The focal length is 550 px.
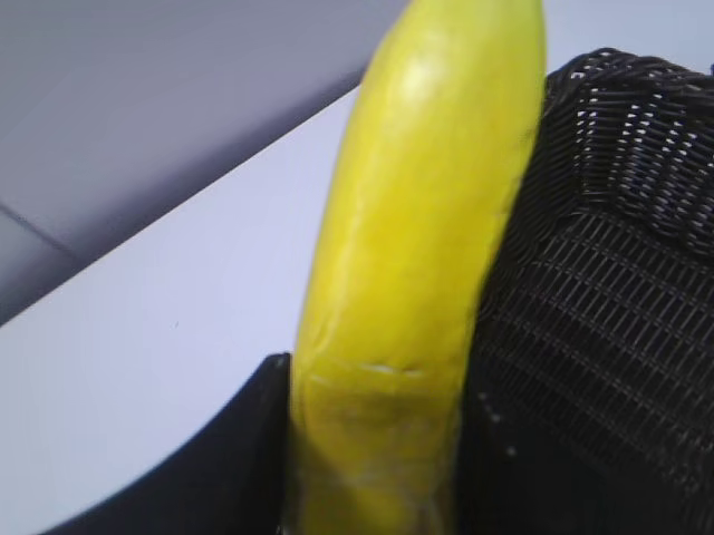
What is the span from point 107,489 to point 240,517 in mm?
338

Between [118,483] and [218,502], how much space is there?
0.341 meters

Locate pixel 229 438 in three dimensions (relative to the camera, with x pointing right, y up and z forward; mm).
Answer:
(-20, -29, 84)

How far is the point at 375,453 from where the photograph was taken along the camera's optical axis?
90 millimetres

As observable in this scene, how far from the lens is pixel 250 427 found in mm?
88

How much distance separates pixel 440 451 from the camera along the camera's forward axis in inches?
3.66

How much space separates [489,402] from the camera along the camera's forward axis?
0.095 meters

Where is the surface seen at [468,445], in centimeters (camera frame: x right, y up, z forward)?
(1.9, -3.4, 9.6)

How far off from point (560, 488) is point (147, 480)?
5.4 centimetres

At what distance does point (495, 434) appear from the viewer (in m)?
0.086

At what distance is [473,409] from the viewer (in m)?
0.095

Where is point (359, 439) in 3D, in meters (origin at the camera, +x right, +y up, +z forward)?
(0.000, -0.031, 0.090)

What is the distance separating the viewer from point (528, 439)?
0.084 meters

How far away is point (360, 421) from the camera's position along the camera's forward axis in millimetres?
89

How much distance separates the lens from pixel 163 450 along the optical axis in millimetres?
352
